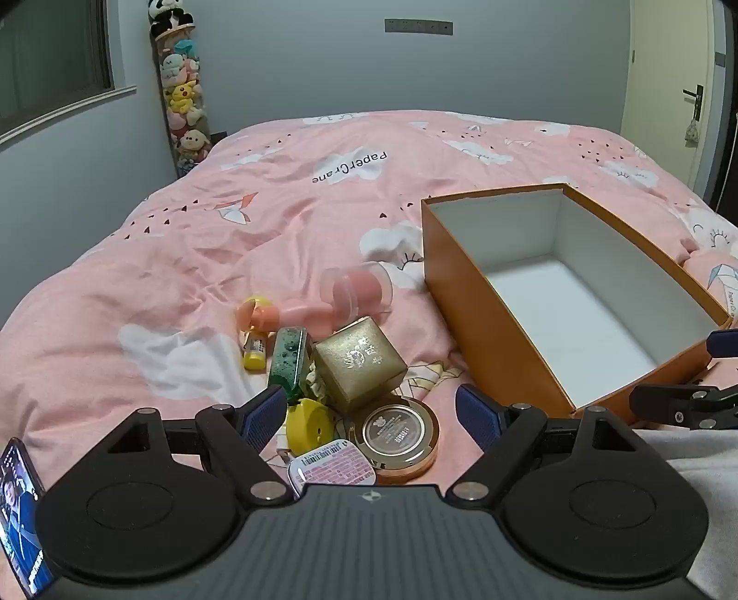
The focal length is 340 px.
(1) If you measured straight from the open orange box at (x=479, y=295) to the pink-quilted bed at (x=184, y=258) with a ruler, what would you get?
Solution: Around 13.7 inches, point to point.
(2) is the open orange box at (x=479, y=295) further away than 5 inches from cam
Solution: yes
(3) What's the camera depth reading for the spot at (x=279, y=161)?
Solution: About 29.1 inches from the camera.
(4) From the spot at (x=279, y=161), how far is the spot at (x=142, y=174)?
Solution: I get 55.1 inches.
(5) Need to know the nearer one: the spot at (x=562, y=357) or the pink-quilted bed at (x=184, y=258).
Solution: I'd say the spot at (x=562, y=357).
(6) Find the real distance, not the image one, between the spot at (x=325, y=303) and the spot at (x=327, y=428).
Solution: It comes to 5.2 inches.
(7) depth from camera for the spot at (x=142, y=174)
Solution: 60.1 inches or so.
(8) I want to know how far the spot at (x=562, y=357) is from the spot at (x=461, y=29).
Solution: About 86.9 inches.
